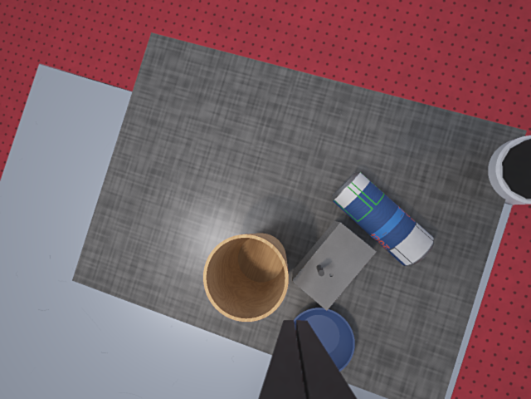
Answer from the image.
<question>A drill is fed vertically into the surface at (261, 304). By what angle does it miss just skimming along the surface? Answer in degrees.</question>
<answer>3</answer>
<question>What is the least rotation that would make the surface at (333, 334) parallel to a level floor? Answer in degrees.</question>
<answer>0</answer>
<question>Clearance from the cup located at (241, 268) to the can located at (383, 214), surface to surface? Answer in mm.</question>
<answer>92</answer>
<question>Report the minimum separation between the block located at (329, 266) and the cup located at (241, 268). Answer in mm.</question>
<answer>9</answer>
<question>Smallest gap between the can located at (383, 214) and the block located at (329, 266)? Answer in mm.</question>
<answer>13</answer>
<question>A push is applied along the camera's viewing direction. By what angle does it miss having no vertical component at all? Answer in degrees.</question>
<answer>83</answer>
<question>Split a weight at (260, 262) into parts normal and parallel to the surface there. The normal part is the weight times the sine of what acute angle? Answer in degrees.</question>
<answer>90</answer>
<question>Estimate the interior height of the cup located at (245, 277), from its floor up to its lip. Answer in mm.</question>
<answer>132</answer>
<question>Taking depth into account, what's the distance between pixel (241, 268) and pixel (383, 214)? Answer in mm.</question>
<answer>211</answer>
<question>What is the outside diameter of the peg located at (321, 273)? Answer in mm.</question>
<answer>7</answer>
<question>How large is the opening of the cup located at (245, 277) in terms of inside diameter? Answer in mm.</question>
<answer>82</answer>
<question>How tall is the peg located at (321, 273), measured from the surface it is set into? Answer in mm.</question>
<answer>35</answer>
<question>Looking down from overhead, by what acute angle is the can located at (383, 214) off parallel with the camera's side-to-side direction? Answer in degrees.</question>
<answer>43</answer>
